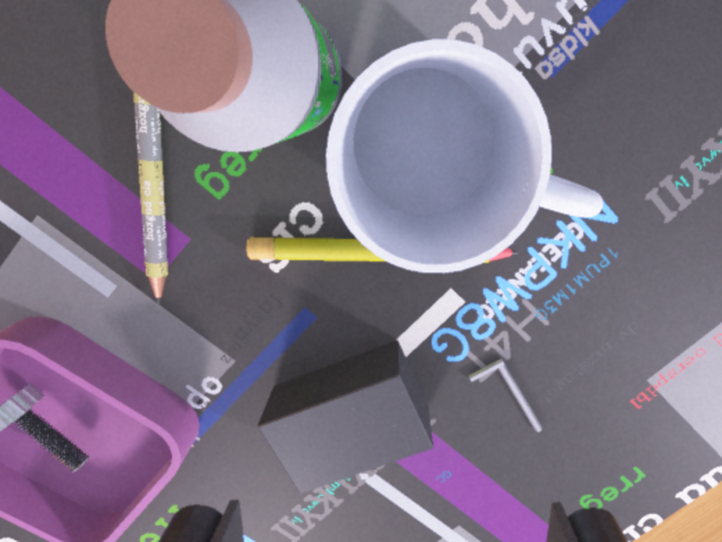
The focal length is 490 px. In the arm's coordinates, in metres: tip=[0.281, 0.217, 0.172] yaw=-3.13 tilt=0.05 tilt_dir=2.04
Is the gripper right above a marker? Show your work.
Marker: pixel (320, 249)
Going straight down, the gripper lands at: (392, 261)
Gap right in the picture: about -0.038 m
Gap up in the picture: about 0.010 m
Picture right, in the arm's axes = (cos(yaw), sin(yaw)) = (cos(-3.13), sin(-3.13)) = (-1.000, -0.012)
Picture up, in the arm's axes = (-sin(yaw), cos(yaw)) = (0.012, -1.000)
Move = gap right * picture right + gap up * picture up = -0.038 * (-1.000, -0.012) + 0.010 * (0.012, -1.000) = (0.038, -0.010) m
Goal = tip + move = (0.281, 0.217) + (0.038, -0.010) = (0.319, 0.207) m
Length of the move = sqrt(0.038^2 + (-0.010)^2) = 0.039 m
Lined up (within 0.02 m)? 0.039 >= 0.02, so no
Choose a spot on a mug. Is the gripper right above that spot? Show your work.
Mug: pixel (445, 157)
Going straight down, the gripper lands at: (392, 261)
Gap right in the picture: about 0.026 m
Gap up in the picture: about 0.057 m
Picture right, in the arm's axes = (cos(yaw), sin(yaw)) = (cos(-3.13), sin(-3.13)) = (-1.000, -0.012)
Picture up, in the arm's axes = (-sin(yaw), cos(yaw)) = (0.012, -1.000)
Move = gap right * picture right + gap up * picture up = 0.026 * (-1.000, -0.012) + 0.057 * (0.012, -1.000) = (-0.025, -0.057) m
Goal = tip + move = (0.281, 0.217) + (-0.025, -0.057) = (0.256, 0.160) m
Length of the move = sqrt((-0.025)^2 + (-0.057)^2) = 0.062 m
Lined up (within 0.02 m)? 0.062 >= 0.02, so no
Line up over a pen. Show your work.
Pen: pixel (152, 193)
Going straight down, the gripper lands at: (392, 261)
Gap right in the picture: about -0.120 m
Gap up in the picture: about 0.037 m
Picture right, in the arm's axes = (cos(yaw), sin(yaw)) = (cos(-3.13), sin(-3.13)) = (-1.000, -0.012)
Picture up, in the arm's axes = (-sin(yaw), cos(yaw)) = (0.012, -1.000)
Move = gap right * picture right + gap up * picture up = -0.120 * (-1.000, -0.012) + 0.037 * (0.012, -1.000) = (0.120, -0.036) m
Goal = tip + move = (0.281, 0.217) + (0.120, -0.036) = (0.401, 0.181) m
Length of the move = sqrt(0.120^2 + (-0.036)^2) = 0.125 m
Already lined up (within 0.02 m)? 0.125 >= 0.02, so no
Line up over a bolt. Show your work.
Bolt: pixel (35, 427)
Going straight down, the gripper lands at: (392, 261)
Gap right in the picture: about -0.203 m
Gap up in the picture: about -0.094 m
Picture right, in the arm's axes = (cos(yaw), sin(yaw)) = (cos(-3.13), sin(-3.13)) = (-1.000, -0.012)
Picture up, in the arm's axes = (-sin(yaw), cos(yaw)) = (0.012, -1.000)
Move = gap right * picture right + gap up * picture up = -0.203 * (-1.000, -0.012) + (-0.094) * (0.012, -1.000) = (0.202, 0.096) m
Goal = tip + move = (0.281, 0.217) + (0.202, 0.096) = (0.483, 0.313) m
Length of the move = sqrt(0.202^2 + 0.096^2) = 0.224 m
Already lined up (within 0.02 m)? 0.224 >= 0.02, so no
